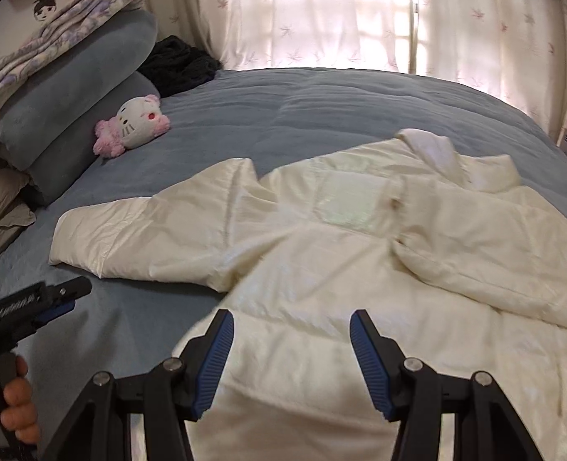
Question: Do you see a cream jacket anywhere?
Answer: yes

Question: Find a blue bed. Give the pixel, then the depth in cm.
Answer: 332,98, 61.0 centimetres

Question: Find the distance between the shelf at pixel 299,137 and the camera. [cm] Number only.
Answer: not found

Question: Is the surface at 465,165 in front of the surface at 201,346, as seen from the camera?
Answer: no

